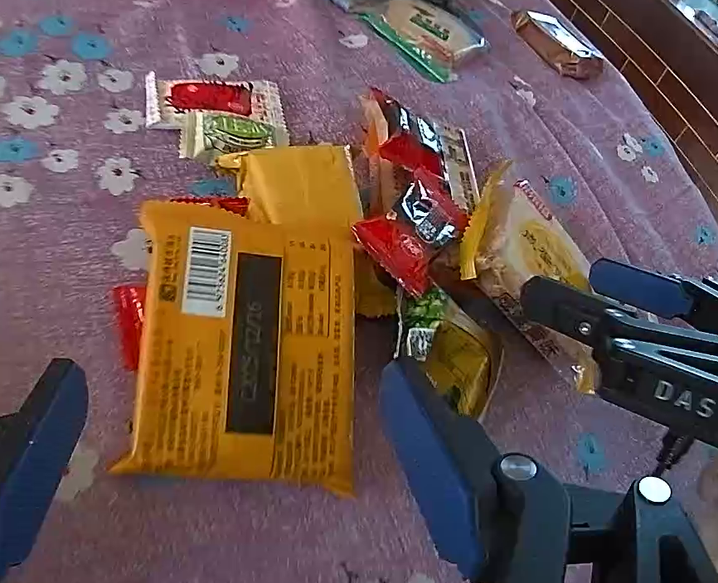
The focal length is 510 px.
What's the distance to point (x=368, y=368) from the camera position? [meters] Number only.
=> 0.205
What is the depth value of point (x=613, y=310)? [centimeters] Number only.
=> 17.4
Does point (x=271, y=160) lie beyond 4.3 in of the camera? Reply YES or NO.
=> YES
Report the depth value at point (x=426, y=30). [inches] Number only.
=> 14.0
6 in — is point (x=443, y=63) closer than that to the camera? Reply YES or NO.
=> NO
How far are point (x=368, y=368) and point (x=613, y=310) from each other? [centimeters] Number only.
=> 9.9
